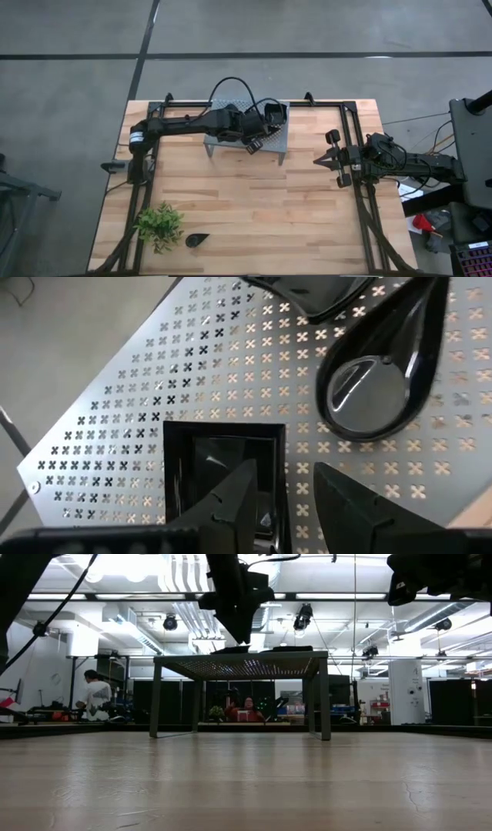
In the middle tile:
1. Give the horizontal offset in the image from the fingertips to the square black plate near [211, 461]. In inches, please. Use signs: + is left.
+1.5
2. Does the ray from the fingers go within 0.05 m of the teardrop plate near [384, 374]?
No
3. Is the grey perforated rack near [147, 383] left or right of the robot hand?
left
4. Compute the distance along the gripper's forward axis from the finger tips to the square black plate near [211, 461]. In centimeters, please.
3.5
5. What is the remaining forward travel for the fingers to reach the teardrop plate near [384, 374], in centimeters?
5.9
